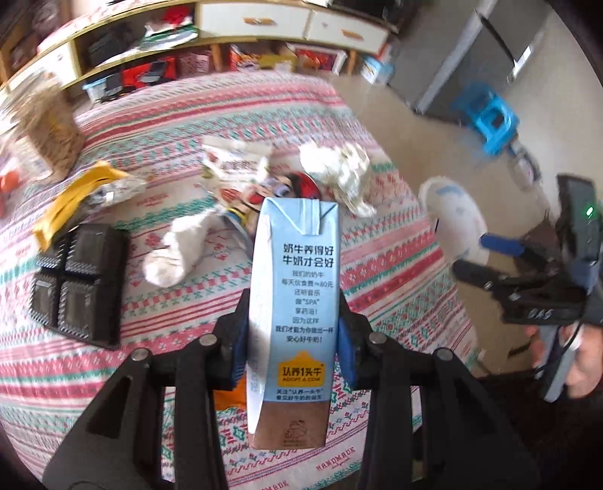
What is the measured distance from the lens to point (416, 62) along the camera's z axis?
89.6cm

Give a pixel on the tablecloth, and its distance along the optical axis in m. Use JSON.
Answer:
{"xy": [377, 287], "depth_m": 0.222}

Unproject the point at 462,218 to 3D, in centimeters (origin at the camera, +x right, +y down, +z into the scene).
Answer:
(35.6, -3.9, 38.6)

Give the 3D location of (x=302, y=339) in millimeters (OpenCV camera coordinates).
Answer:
(4, 41, 88)

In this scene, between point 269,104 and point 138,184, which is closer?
point 138,184

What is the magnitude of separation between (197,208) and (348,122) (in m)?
0.278

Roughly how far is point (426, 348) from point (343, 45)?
1292mm

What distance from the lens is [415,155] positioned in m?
0.892

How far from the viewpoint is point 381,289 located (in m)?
0.222

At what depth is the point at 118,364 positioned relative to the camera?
135 mm

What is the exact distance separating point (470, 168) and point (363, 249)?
1.331 metres

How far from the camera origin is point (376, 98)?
3.431ft

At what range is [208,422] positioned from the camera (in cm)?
4.2

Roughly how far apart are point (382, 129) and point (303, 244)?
3.394 ft

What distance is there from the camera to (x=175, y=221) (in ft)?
0.608

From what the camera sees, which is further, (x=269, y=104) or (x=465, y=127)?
(x=465, y=127)

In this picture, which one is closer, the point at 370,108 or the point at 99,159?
the point at 99,159

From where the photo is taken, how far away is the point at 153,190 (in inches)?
8.39
